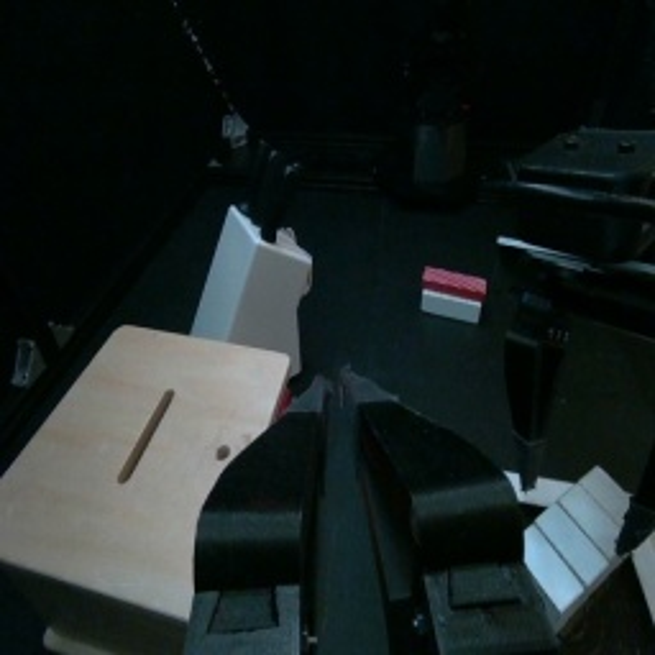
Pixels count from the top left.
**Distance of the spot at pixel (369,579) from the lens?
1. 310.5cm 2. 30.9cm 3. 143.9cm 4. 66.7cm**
2

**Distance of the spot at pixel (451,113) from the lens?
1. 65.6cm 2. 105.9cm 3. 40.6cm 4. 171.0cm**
1

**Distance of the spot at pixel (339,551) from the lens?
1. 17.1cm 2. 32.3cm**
2

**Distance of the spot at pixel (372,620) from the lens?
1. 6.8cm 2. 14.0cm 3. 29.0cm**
3

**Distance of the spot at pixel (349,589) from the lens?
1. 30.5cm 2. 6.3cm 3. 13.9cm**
1

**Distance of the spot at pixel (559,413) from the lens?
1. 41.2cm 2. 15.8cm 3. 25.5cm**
1

